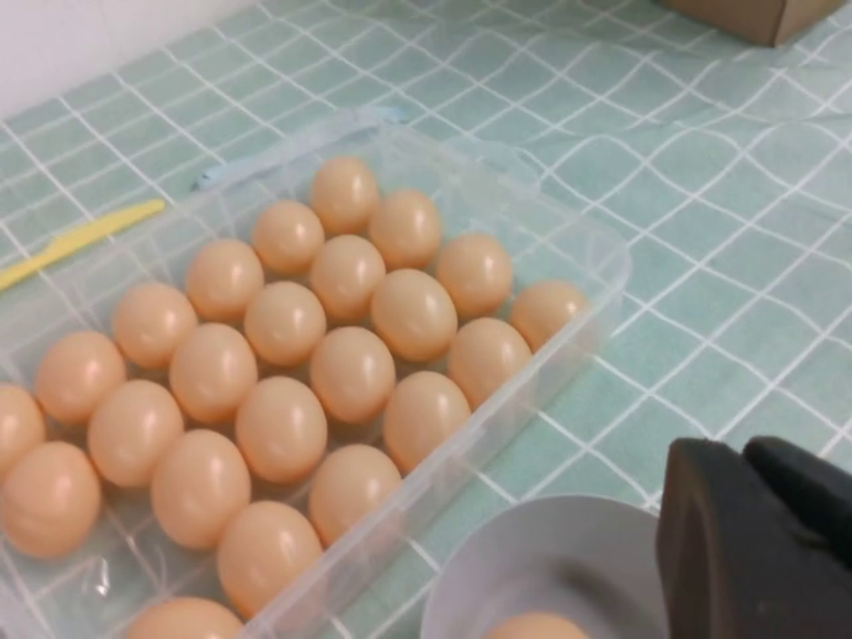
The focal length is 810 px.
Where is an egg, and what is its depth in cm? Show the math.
Pixel: (51, 489)
Endpoints: (50, 442), (50, 557)
Size in pixels = 557 - 442 = 115 px
Actual size: about 5.2 cm
Distance from the camera = focal length * actual size / size in pixels = 810 * 5.2 / 115 = 36.6 cm
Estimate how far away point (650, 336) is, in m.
0.435
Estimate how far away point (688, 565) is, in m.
0.104
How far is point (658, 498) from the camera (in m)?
0.369
